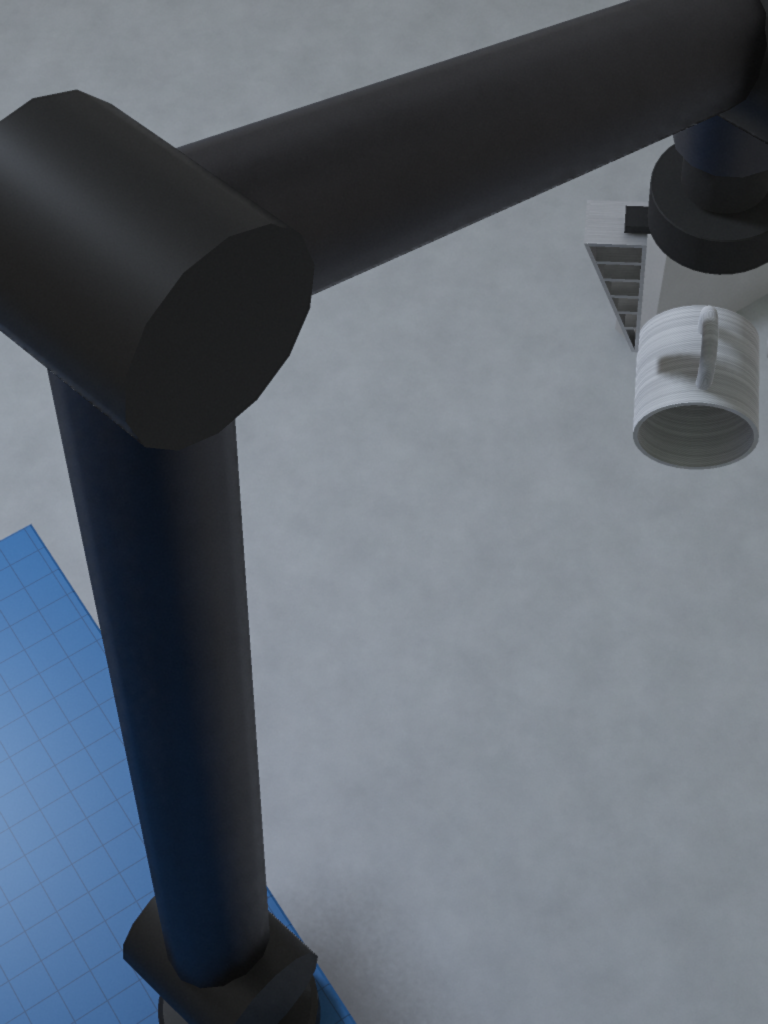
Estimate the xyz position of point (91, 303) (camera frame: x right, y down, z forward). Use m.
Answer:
(-0.086, -0.062, 0.473)

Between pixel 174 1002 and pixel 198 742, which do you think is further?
pixel 174 1002

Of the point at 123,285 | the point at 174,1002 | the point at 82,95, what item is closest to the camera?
the point at 123,285

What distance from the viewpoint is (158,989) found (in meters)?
0.973

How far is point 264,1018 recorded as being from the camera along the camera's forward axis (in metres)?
0.976

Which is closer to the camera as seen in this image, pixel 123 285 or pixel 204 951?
pixel 123 285

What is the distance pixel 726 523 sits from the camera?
2.033 m

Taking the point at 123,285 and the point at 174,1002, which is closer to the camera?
the point at 123,285

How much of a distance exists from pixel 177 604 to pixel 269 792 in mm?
1270

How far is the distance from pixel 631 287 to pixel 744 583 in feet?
3.564

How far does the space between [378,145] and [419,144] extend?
19 millimetres

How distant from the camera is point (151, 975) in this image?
969 millimetres

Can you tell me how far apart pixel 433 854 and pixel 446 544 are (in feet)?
1.348

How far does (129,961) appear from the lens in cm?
98.4

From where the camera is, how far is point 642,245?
0.913m

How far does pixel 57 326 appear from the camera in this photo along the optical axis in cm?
48.3

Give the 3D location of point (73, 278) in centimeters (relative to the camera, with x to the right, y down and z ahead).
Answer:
(-9.2, -6.9, 47.6)

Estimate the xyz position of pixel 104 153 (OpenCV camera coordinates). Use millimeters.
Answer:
(-85, -109, 489)

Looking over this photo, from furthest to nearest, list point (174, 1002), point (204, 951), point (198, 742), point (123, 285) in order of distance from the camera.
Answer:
1. point (174, 1002)
2. point (204, 951)
3. point (198, 742)
4. point (123, 285)

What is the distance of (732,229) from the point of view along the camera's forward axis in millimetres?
867

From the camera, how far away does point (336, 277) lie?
56.1 cm

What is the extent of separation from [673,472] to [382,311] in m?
0.470

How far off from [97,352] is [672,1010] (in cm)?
141.3
